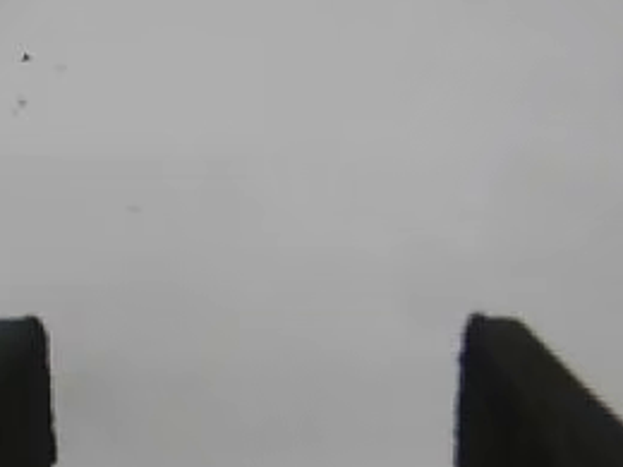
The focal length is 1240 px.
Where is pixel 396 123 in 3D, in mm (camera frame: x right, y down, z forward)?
(29, -38, 425)

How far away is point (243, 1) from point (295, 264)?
113 mm

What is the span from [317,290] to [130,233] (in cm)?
6.5

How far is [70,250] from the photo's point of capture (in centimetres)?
40.4

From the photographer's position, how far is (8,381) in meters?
0.104

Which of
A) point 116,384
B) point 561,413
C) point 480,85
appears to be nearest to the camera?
point 561,413

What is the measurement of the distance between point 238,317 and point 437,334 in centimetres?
6.2

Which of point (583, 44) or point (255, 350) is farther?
point (583, 44)

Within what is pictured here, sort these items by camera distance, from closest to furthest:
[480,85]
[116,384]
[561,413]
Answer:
[561,413]
[116,384]
[480,85]

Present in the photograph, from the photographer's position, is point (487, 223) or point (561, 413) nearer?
point (561, 413)

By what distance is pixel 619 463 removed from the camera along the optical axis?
9.5 centimetres

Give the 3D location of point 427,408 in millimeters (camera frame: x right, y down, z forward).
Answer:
(34, 51, 375)

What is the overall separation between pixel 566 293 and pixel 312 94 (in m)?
0.111

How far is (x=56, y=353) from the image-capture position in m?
0.386

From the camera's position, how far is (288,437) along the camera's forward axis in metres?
0.371

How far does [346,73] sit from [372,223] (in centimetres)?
6.2

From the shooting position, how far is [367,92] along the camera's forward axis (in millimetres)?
432

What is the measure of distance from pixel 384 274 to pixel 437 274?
0.054 ft

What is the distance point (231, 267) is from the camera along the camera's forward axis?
1.309 ft

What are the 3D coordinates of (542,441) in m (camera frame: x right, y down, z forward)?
(0.018, 0.016, 0.098)

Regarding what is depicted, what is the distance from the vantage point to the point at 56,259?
15.81 inches

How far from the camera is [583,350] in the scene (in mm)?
382
